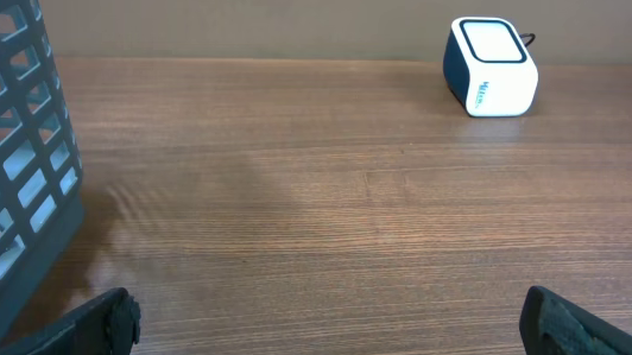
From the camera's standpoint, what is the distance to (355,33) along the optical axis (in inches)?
23.60

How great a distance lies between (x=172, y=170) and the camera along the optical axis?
1.280 feet

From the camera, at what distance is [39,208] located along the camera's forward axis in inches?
10.31

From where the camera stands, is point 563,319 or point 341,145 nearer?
point 563,319

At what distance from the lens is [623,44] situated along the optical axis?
24.41 inches

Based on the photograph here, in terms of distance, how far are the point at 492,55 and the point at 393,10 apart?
182 millimetres

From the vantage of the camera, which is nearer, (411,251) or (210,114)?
(411,251)

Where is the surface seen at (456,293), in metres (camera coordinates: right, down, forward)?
(0.105, 0.086, 0.283)

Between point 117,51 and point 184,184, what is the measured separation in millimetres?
361

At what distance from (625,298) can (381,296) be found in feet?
0.609

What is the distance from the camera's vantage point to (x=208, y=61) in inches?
23.30

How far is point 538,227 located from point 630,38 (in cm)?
50.8

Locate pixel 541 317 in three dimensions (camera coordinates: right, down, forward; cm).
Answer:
(5.1, 3.2, 8.5)

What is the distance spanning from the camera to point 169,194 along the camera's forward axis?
362 mm

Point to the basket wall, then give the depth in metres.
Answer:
(2, 171), 0.223 metres

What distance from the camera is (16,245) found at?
245 mm

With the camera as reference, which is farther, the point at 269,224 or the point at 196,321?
the point at 269,224

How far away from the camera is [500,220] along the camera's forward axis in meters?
0.342
